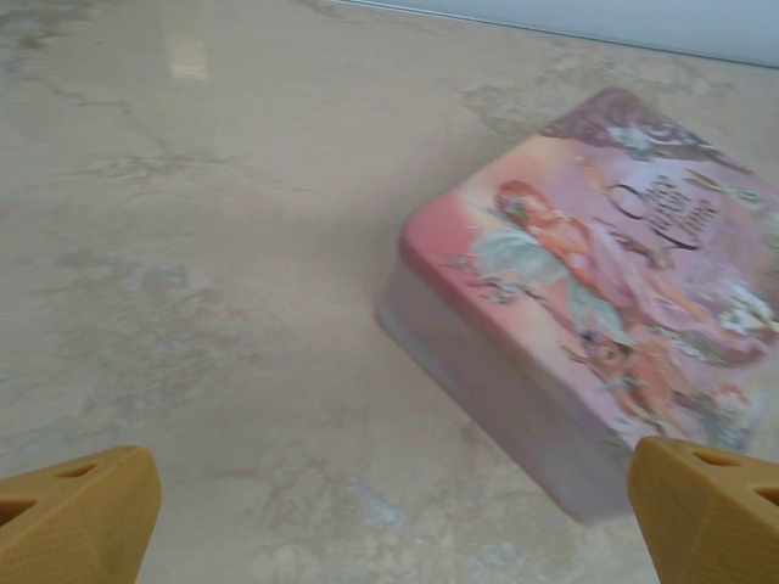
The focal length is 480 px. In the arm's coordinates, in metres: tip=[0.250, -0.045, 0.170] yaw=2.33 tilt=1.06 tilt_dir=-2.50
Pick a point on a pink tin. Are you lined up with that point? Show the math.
Pink tin: at (586, 292)
Going straight down, the gripper lands at: (315, 546)
Gap right in the picture ≈ 0.115 m
Gap up in the picture ≈ 0.106 m
Picture right, in the arm's axes = (cos(yaw), sin(yaw)) = (cos(2.33), sin(2.33)) = (-0.688, 0.725)
Picture up, in the arm's axes = (-sin(yaw), cos(yaw)) = (-0.725, -0.688)
Move = gap right × picture right + gap up × picture up = 0.115 × (-0.688, 0.725) + 0.106 × (-0.725, -0.688) = (-0.156, 0.010) m
New position = tip + move = (0.250, -0.045) + (-0.156, 0.010) = (0.094, -0.035) m
Distance to move = √((-0.156)² + 0.010²) = 0.156 m
Lined up (within 0.02 m)? 0.156 ≥ 0.02, so no
